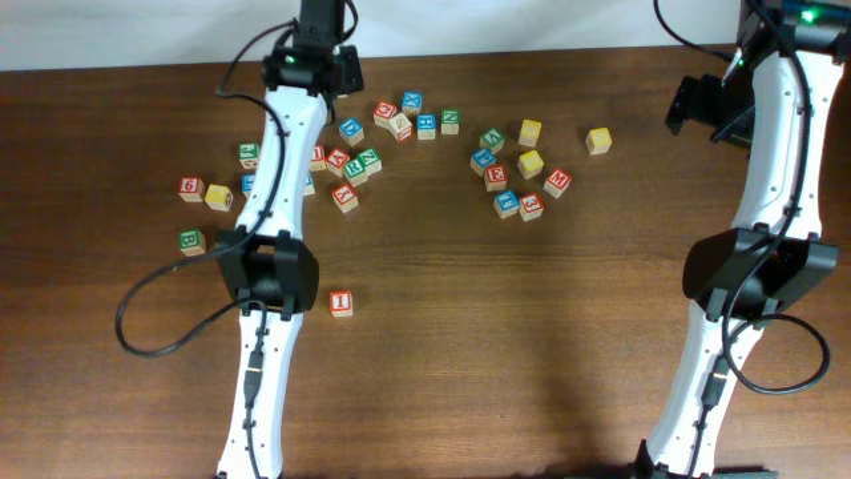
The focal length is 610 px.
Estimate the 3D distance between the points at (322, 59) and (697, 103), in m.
0.47
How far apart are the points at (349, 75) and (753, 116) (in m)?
0.53
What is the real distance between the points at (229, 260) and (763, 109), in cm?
56.6
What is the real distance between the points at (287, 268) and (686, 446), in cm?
47.4
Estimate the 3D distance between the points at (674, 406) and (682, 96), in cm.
39.3
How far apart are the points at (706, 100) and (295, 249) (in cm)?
53.8
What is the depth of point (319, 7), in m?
0.74
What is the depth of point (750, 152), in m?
0.80
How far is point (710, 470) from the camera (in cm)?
66.8
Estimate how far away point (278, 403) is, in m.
0.71
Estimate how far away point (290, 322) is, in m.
0.69
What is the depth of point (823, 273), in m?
0.55
